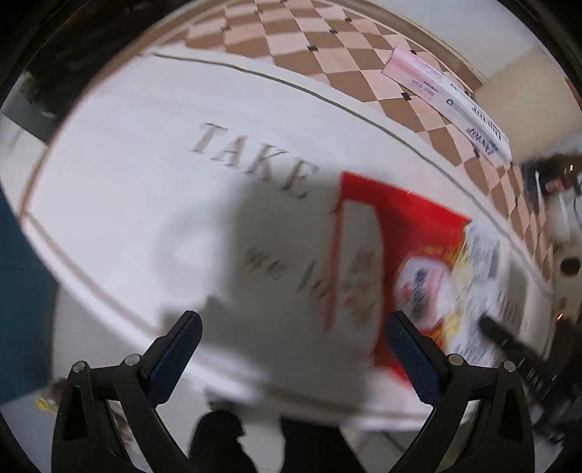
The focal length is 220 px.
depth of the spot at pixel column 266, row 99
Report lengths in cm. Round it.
Roughly 17 centimeters.
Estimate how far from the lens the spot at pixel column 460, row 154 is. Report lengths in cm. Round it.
It's roughly 21 centimeters from the lens.
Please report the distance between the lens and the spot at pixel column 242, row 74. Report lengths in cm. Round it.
Approximately 18 centimeters.
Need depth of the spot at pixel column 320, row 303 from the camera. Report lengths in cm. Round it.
The camera is 15 centimeters from the spot at pixel column 320, row 303.
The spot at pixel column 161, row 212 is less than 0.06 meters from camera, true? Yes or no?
No.
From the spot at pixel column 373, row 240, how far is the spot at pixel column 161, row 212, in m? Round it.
~0.16 meters
